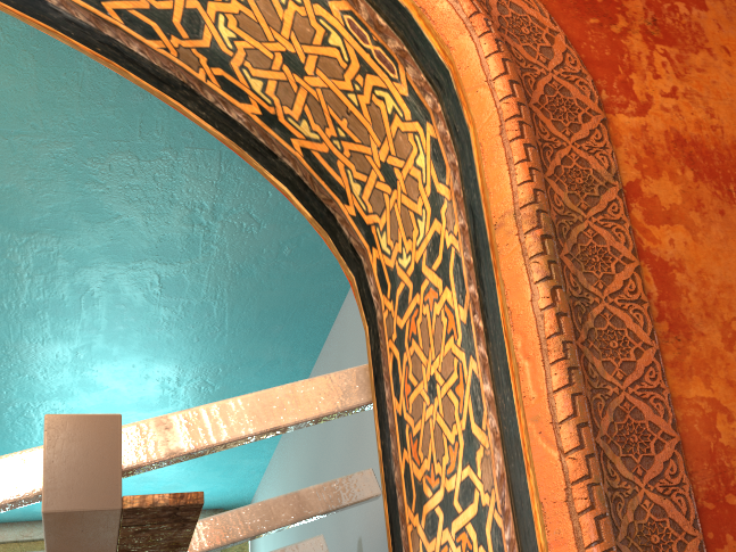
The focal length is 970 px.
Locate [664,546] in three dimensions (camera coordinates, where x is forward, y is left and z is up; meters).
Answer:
(1.90, -0.61, -0.56)

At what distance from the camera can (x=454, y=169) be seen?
8.33 feet

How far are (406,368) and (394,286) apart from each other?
287mm

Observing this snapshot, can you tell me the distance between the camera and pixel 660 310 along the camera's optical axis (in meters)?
2.23

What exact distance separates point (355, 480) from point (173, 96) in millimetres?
1918

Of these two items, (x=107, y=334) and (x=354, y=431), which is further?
(x=107, y=334)

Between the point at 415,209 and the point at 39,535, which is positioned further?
the point at 39,535

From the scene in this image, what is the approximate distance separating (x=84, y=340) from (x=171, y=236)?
50.7 inches

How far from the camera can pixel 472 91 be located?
241 centimetres

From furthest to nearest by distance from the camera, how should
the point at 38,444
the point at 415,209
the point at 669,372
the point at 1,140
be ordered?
the point at 38,444, the point at 1,140, the point at 415,209, the point at 669,372

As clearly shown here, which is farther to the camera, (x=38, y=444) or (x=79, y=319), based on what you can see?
(x=38, y=444)

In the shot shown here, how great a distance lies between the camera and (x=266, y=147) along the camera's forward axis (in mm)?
3441

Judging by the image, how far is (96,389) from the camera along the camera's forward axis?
22.9 feet

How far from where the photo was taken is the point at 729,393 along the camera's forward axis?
216 cm

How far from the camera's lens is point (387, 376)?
3.06 metres

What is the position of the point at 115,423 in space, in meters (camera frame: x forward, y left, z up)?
(2.71, 0.63, -0.39)

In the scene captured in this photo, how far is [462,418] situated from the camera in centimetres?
240

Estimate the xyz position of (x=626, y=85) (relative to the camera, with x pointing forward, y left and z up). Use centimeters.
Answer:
(258, -67, 51)

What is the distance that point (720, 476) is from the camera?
6.68 feet

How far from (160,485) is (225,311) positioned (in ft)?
10.5

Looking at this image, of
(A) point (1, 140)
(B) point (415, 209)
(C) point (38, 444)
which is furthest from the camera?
(C) point (38, 444)

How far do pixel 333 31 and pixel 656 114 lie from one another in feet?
3.08

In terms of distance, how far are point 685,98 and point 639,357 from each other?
2.86 feet
